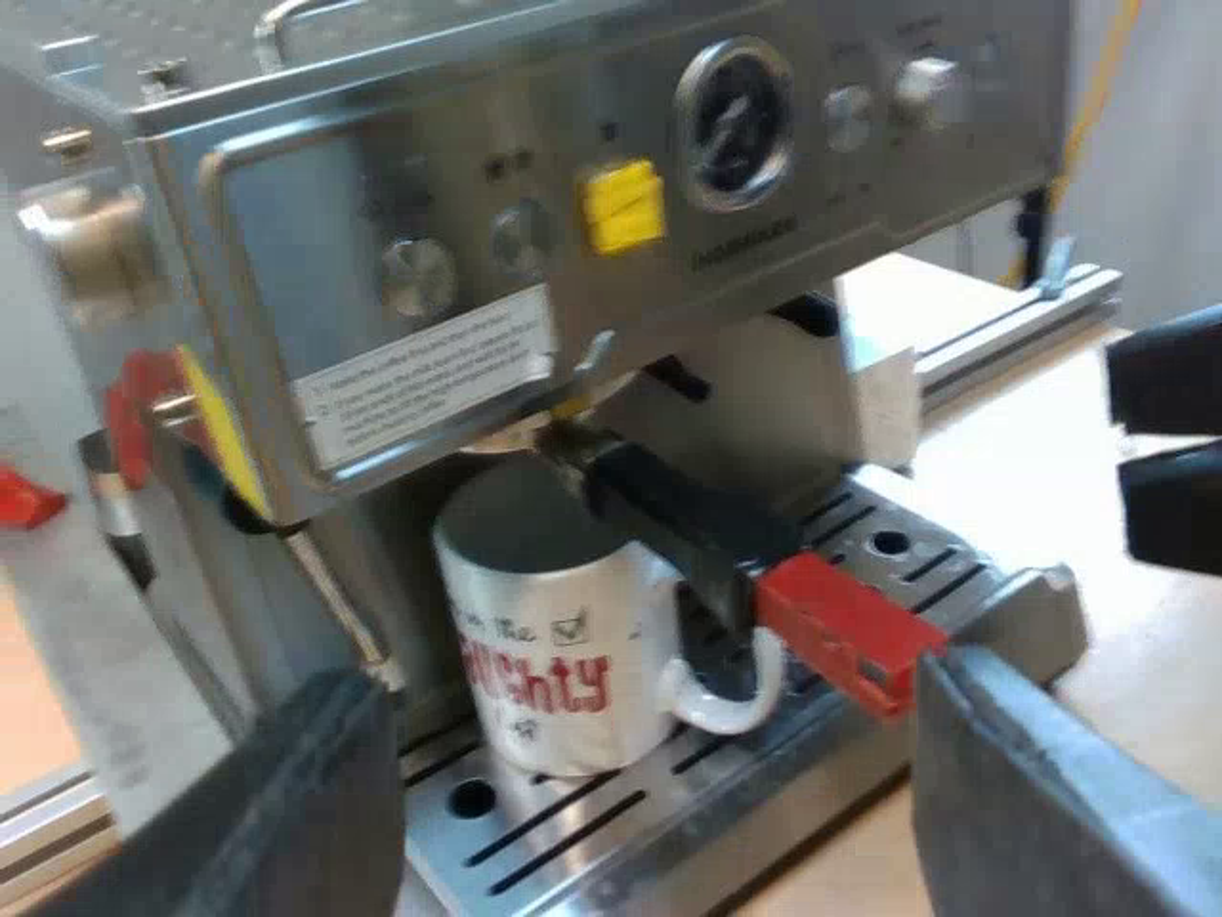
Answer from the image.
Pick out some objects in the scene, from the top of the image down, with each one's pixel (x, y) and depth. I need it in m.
- silver espresso machine: [316, 268]; 0.257 m
- black portafilter: [1165, 379]; 0.269 m
- black portafilter: [718, 541]; 0.300 m
- white mug: [568, 625]; 0.387 m

